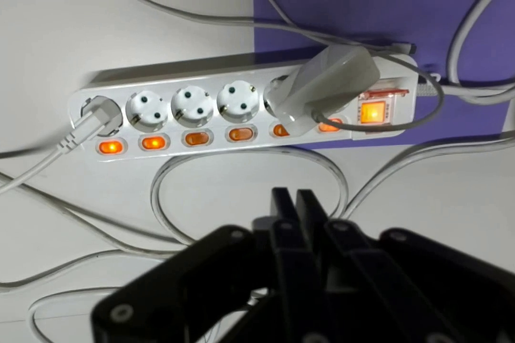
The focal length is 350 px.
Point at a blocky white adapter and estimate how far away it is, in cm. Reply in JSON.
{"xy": [339, 78], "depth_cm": 23.1}
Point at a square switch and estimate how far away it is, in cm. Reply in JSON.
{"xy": [372, 112], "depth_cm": 32.1}
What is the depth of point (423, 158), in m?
0.377
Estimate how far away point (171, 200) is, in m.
0.400
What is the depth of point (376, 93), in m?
0.312
